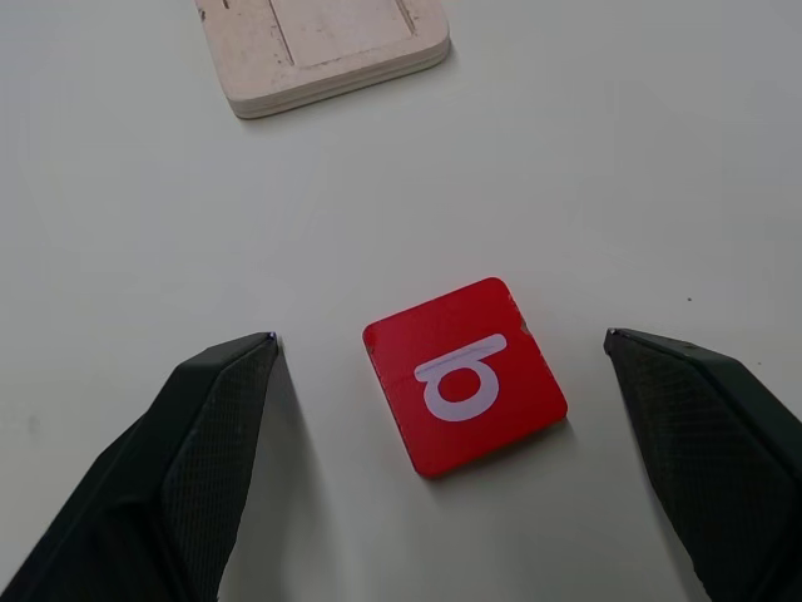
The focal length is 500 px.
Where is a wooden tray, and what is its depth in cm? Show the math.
Location: (285, 55)
Opposite edges: (213, 58), (442, 58)
Apparent span = 442 − 213 = 229 px
True span ≈ 5.9 cm
Depth = focal length × true span / apparent span = 500 × 5.9 / 229 = 12.9 cm
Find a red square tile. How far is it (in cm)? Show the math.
Location: (469, 385)
Opposite edges: (430, 302), (496, 448)
Apparent span = √((496 − 430)² + (448 − 302)²) = 160 px
True span ≈ 3.0 cm
Depth = focal length × true span / apparent span = 500 × 3.0 / 160 = 9.4 cm
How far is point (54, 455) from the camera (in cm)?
9.9
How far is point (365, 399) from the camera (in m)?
0.100
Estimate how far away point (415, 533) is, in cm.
9.1
